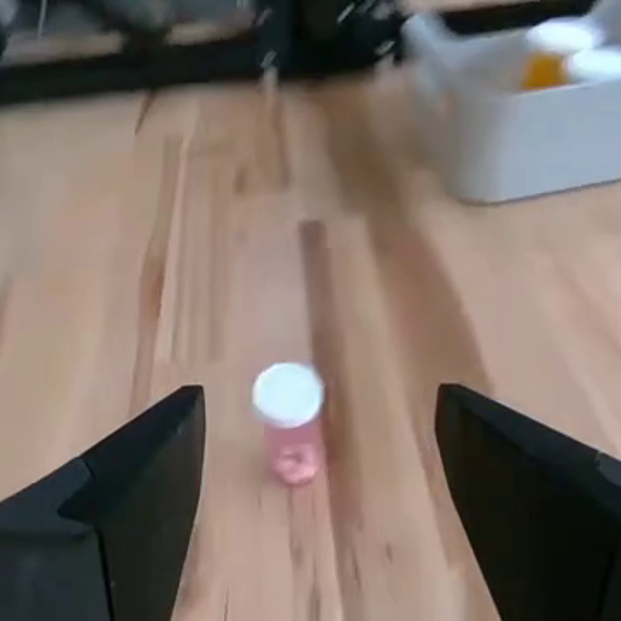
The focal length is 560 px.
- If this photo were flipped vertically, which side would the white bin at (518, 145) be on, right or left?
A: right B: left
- A
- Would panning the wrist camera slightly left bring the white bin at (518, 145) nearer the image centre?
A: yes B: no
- B
